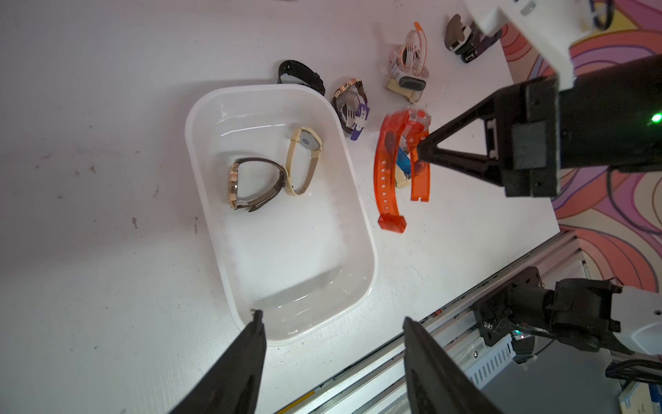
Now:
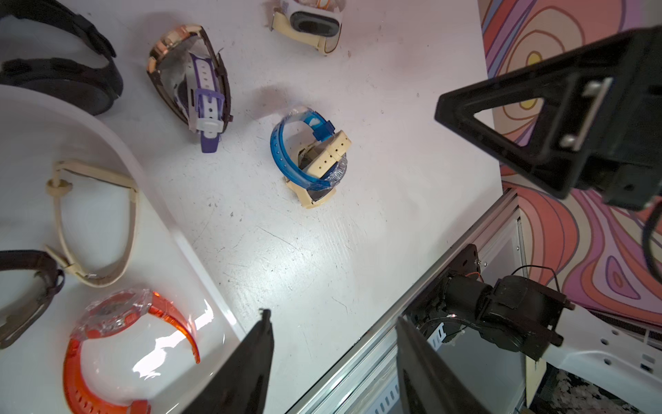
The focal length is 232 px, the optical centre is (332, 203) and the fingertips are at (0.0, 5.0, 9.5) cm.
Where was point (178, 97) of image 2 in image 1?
[342, 111]
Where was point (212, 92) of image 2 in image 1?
[365, 106]
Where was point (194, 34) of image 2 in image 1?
[358, 82]
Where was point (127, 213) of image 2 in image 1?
[308, 163]
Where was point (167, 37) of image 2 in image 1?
[346, 83]
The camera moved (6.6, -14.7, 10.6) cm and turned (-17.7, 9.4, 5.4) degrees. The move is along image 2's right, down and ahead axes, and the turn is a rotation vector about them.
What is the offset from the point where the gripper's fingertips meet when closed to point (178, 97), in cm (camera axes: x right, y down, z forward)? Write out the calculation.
In image 1: (342, 111)
Lens distortion: small
Corrected for the turn = (342, 111) rotated by (17.7, -9.4, -5.4) degrees = (287, 12)
Shift in x = 287 − 178 = 109 px
Pixels from centre = 287 − 332 = -45 px
Depth = (focal length × move right − pixels from centre × move ahead) / shift = (232 × 6.6 − (-45) × 10.6) / 109 = (1531.2 − (-477)) / 109 = 2008.2 / 109 = 18.4 cm
Right of the camera ≈ -12.3 cm
Down from the camera ≈ -7.9 cm
Offset = (right, down, depth) − fingertips = (-12.3, -7.9, 18.4) − (0.0, 5.0, 9.5) = (-12.3, -12.9, 8.9) cm
If I closed now, would that point be between the fingertips? no
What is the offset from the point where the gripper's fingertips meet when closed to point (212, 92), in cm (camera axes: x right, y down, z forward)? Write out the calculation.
In image 1: (365, 106)
Lens distortion: small
Corrected for the turn = (365, 106) rotated by (17.7, -9.4, -5.4) degrees = (314, 5)
Shift in x = 314 − 212 = 102 px
Pixels from centre = 314 − 332 = -18 px
Depth = (focal length × move right − pixels from centre × move ahead) / shift = (232 × 6.6 − (-18) × 10.6) / 102 = (1531.2 − (-190.8)) / 102 = 1722 / 102 = 16.9 cm
Right of the camera ≈ -8.7 cm
Down from the camera ≈ -7.6 cm
Offset = (right, down, depth) − fingertips = (-8.7, -7.6, 16.9) − (0.0, 5.0, 9.5) = (-8.7, -12.6, 7.4) cm
If I closed now, would that point be between the fingertips? no
